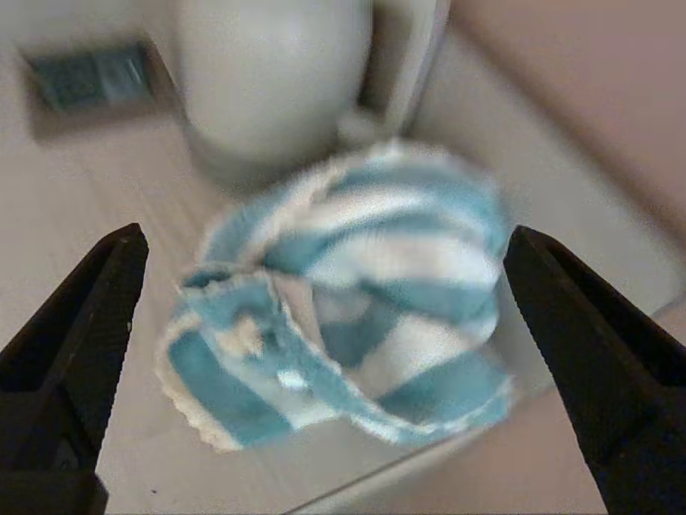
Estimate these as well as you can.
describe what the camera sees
A blurry view between two black gripper fingers of a crumpled blue and white striped cloth on a pale surface, with a whitish rounded object behind it and a small dark item in the upper left.
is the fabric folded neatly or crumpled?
crumpled up
If I'm looking through this camera, how far away is the striped cloth at <342, 289>?
roughly 28.2cm
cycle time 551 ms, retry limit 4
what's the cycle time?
The cycle time is 551 ms.
Distance of pixel <270, 367> relative to the striped cloth at <342, 289>?
roughly 6.6cm
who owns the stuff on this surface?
can't tell from the photo
